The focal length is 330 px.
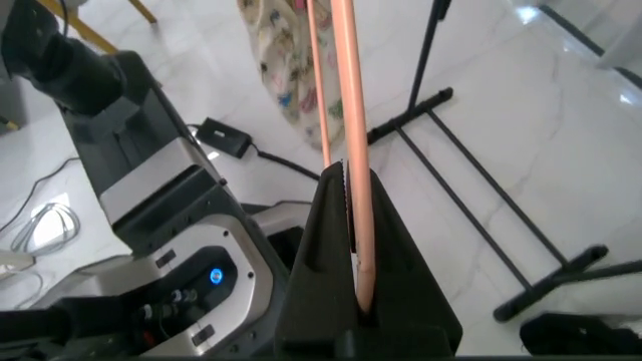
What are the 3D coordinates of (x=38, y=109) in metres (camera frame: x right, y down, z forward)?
(-1.231, -0.314, 1.401)

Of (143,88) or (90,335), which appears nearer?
(90,335)

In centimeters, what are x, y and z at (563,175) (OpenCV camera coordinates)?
(84.2, -1.8, 110.4)

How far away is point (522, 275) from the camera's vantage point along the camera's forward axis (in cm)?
99.4

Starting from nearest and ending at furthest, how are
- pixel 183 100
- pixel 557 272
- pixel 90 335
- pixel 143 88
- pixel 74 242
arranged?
pixel 90 335, pixel 143 88, pixel 557 272, pixel 74 242, pixel 183 100

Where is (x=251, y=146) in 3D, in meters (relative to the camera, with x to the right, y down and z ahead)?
(-0.261, -0.132, 1.251)

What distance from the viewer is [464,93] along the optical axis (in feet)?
4.153

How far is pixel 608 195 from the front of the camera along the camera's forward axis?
1066 millimetres

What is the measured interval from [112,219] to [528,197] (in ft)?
3.890

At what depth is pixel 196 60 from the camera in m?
1.448

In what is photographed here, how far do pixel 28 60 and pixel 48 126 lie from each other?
1.311 meters

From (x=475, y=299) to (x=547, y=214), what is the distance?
0.381 metres

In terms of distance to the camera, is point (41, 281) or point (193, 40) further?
point (193, 40)

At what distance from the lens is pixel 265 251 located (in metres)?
0.405

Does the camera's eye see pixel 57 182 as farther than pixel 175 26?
No

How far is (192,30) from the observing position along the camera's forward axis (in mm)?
1521

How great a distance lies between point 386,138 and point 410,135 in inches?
3.55

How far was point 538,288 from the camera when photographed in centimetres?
95.4

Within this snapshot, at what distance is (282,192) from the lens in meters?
1.171

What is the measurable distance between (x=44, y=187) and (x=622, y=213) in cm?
207.5

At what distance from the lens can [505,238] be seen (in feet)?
3.427

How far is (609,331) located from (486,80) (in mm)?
1005

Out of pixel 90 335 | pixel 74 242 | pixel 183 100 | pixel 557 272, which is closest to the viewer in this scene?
pixel 90 335
